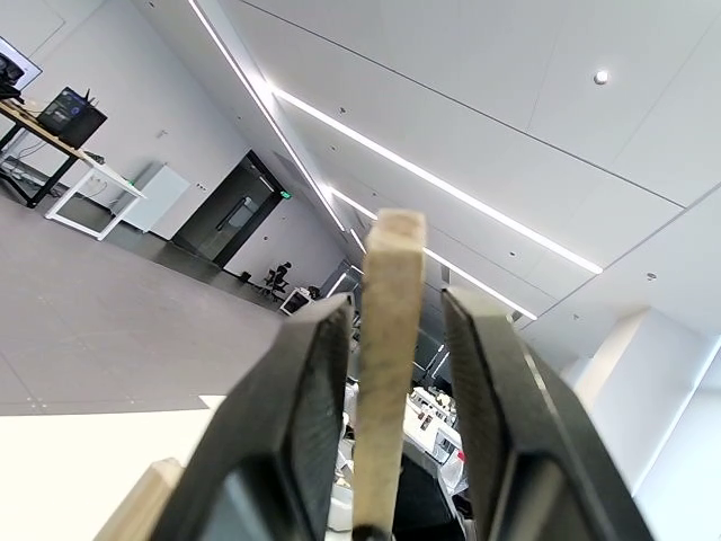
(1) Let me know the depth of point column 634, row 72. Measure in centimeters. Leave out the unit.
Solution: 146.8
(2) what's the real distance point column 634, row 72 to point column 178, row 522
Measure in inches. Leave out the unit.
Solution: 82.1
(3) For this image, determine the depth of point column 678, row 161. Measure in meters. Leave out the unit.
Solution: 1.648
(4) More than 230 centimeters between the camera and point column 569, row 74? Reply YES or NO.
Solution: NO
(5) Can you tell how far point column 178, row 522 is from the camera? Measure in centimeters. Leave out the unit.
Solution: 4.6
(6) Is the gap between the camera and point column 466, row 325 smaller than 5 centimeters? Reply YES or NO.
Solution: NO
